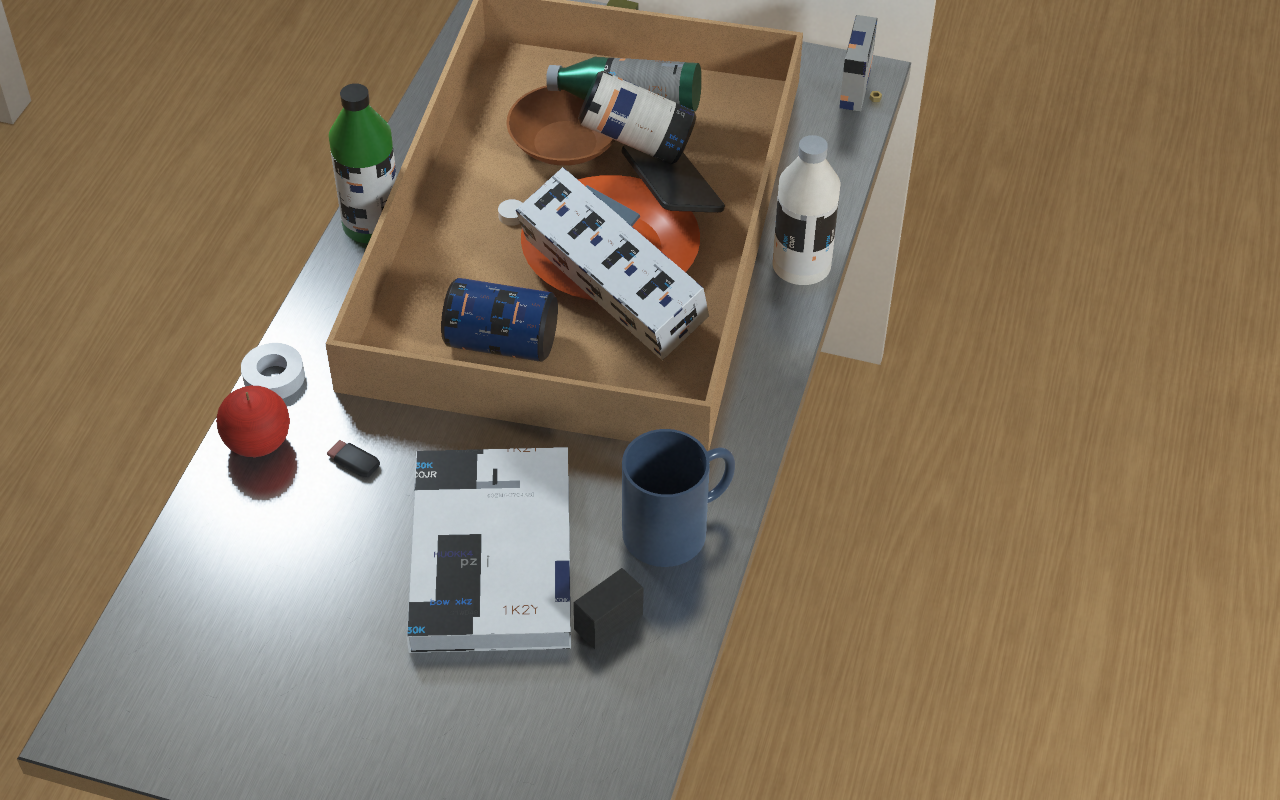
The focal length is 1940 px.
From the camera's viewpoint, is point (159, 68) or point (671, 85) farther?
point (159, 68)

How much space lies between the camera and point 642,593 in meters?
1.831

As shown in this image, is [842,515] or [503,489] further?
[842,515]

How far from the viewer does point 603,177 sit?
2.223 m

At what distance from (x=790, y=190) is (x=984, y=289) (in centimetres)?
102.8

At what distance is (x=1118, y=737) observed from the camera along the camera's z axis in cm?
249.4

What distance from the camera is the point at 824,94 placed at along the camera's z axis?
2357mm

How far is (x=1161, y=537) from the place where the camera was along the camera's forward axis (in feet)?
8.870

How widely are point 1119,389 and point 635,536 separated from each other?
1.241 metres

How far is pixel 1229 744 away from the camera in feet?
8.165

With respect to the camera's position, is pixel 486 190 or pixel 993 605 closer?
pixel 486 190

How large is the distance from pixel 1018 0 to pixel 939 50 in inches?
8.27

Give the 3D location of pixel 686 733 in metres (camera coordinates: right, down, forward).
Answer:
(0.042, 0.304, 1.775)

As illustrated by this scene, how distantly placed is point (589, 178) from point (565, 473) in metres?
0.434

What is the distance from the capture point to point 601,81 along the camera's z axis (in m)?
2.177

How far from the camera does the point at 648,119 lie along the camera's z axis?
2.181 metres

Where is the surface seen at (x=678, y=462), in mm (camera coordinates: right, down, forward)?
(38, 61, 1897)
